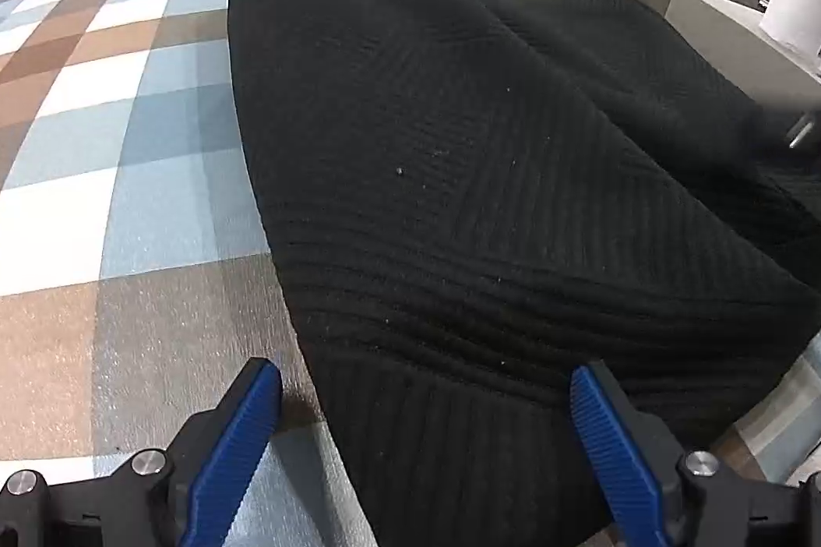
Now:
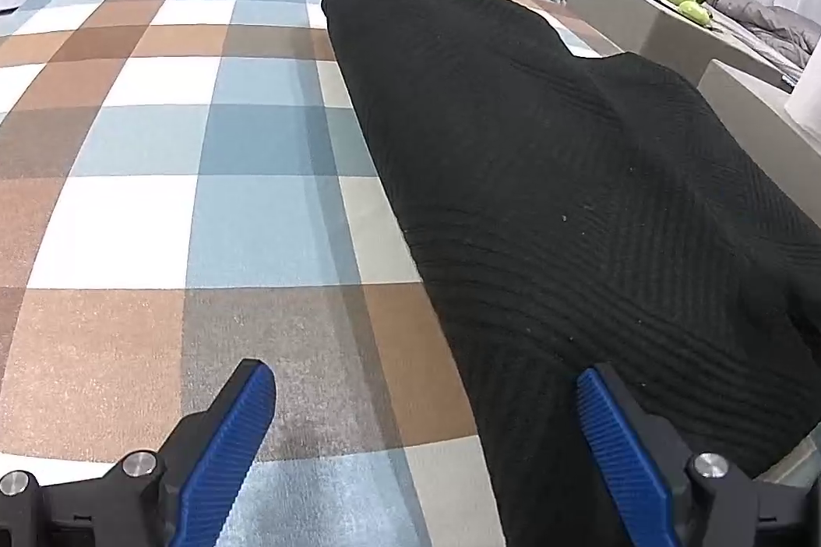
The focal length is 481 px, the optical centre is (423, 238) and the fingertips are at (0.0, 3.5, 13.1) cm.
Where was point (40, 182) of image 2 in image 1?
out of view
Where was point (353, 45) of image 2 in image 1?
[247, 18]
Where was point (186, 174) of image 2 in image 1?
[107, 168]
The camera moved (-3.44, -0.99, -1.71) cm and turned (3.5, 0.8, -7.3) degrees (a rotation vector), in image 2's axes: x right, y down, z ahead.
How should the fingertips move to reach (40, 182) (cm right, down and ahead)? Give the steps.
Match in image 1: out of view, so can't triangulate
Depth ≈ 17.5 cm
Right of the camera ≈ -18.4 cm
Down from the camera ≈ -2.7 cm
From the fingertips = (right, down, depth) - fingertips = (-18.4, -2.7, 17.5) - (0.0, 3.5, 13.1) = (-18.4, -6.2, 4.4) cm
If I closed now, would that point be between the fingertips? no
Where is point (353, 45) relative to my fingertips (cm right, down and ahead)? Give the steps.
Match in image 1: (247, 18)
Lens distortion: too large to triangulate
Depth ≈ 26.6 cm
Right of the camera ≈ -4.2 cm
Down from the camera ≈ -11.4 cm
From the fingertips = (right, down, depth) - fingertips = (-4.2, -11.4, 26.6) - (0.0, 3.5, 13.1) = (-4.2, -14.9, 13.5) cm
If I closed now, would that point be between the fingertips? no
